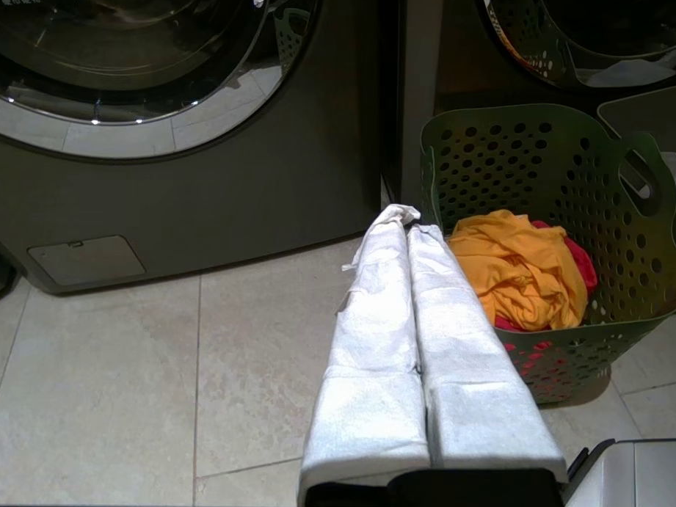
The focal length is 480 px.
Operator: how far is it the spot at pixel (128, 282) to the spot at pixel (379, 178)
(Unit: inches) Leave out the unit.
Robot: 20.8
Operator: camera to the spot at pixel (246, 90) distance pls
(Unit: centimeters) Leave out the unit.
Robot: 67.8
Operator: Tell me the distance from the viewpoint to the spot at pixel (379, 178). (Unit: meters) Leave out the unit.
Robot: 0.899
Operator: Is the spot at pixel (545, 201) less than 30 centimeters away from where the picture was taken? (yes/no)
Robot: no
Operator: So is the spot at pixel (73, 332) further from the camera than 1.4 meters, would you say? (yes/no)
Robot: no
